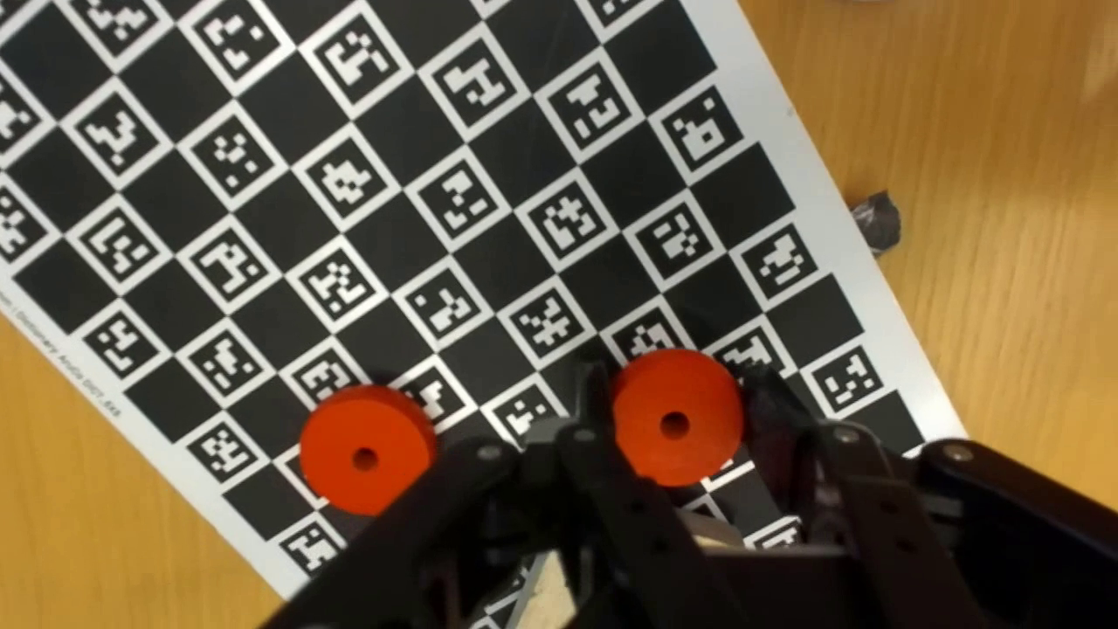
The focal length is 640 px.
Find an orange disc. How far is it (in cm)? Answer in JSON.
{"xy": [367, 444], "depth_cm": 17.2}
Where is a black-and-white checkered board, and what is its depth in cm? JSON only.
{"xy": [432, 197], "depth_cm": 16.2}
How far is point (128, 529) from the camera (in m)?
0.198
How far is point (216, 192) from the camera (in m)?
0.162
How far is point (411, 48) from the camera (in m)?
0.151
